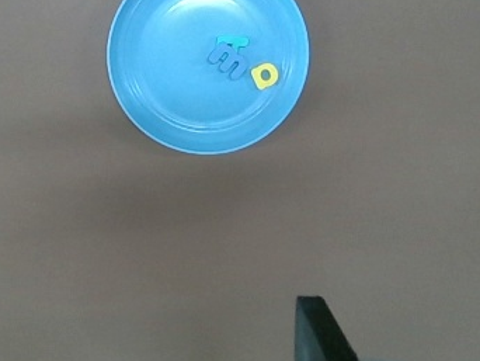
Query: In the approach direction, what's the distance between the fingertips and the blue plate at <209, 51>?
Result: 39.3 cm.
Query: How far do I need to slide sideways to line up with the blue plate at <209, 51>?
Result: 4.8 cm to the right.
